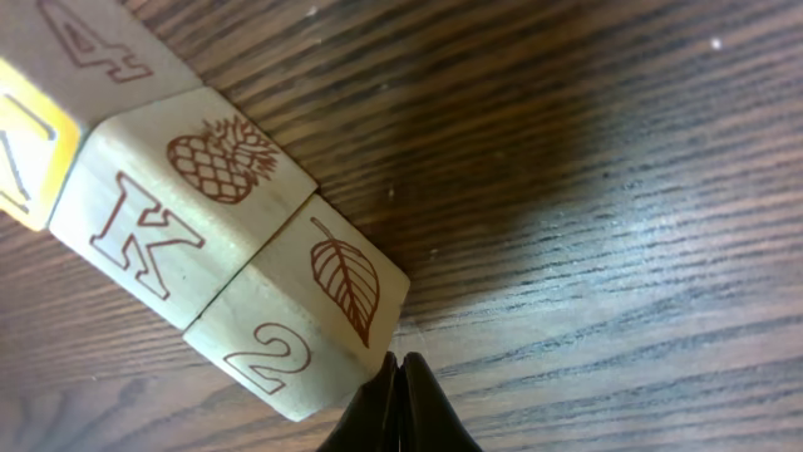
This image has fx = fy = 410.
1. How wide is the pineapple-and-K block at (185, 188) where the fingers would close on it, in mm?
about 32 millimeters
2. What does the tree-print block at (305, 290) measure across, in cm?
about 3.9 centimeters
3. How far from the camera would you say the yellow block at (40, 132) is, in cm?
about 6.5 centimeters
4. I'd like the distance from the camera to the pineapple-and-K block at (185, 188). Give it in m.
about 0.068 meters
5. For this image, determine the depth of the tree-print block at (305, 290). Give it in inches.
about 3.0 inches
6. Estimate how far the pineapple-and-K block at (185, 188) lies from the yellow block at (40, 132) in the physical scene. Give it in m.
about 0.024 meters
